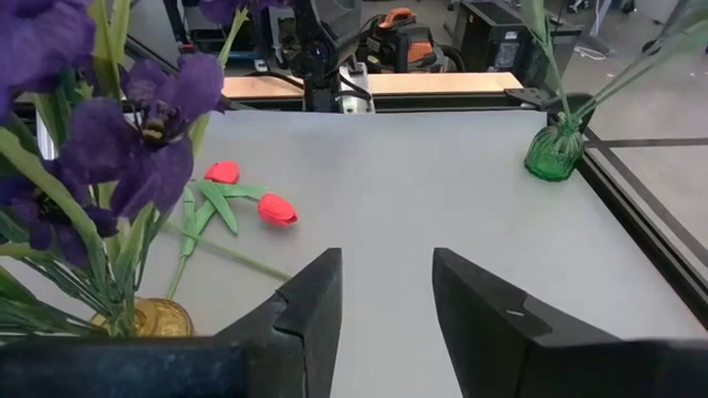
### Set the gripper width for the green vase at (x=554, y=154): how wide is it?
0.061 metres

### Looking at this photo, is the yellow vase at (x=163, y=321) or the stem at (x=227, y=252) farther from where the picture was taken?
the stem

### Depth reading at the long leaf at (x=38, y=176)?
0.075 metres

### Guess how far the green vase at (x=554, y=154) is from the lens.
0.469 metres

